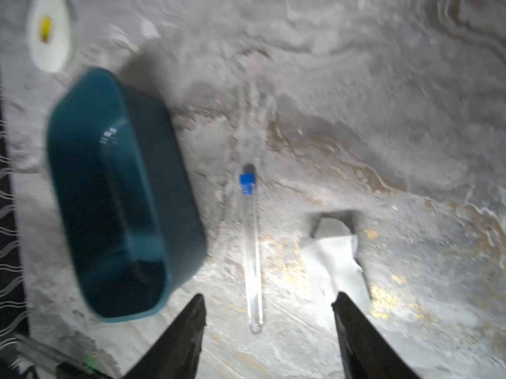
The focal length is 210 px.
Q: If something struck the crumpled white tissue on its right as seen in the photo, would the crumpled white tissue move toward the middle or the edge of the frame?
A: The middle
Q: Which half of the photo should I crop off to remove the crumpled white tissue, right or left?
A: Right
